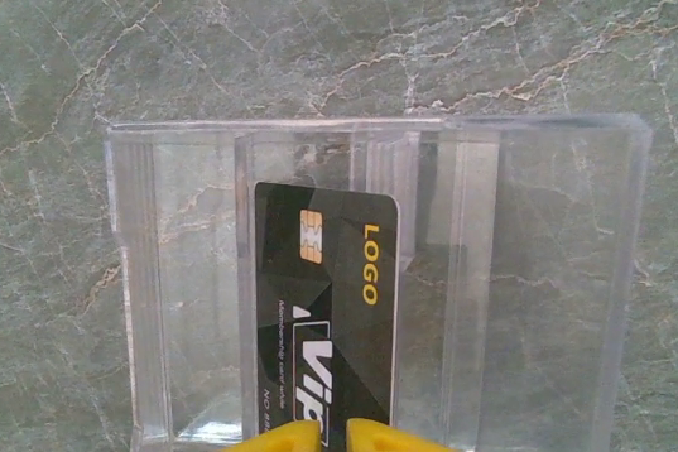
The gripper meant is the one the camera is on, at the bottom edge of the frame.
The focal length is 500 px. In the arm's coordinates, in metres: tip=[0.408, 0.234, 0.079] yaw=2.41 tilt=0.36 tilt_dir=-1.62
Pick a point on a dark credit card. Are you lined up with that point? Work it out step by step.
Dark credit card: pixel (325, 241)
Where the gripper would land: (344, 418)
Error right in the picture ≈ -0.004 m
Error up in the picture ≈ 0.036 m
Picture right, in the arm's axes = (cos(yaw), sin(yaw)) = (cos(2.41), sin(2.41)) = (-0.744, 0.668)
Picture up, in the arm's axes = (-sin(yaw), cos(yaw)) = (-0.668, -0.744)
Move = error right × picture right + error up × picture up = -0.004 × (-0.744, 0.668) + 0.036 × (-0.668, -0.744) = (-0.021, -0.029) m
Target = tip + move = (0.408, 0.234) + (-0.021, -0.029) = (0.387, 0.205) m
Distance to move = √((-0.021)² + (-0.029)²) = 0.036 m
Lined up (within 0.02 m)? 0.036 ≥ 0.02, so no
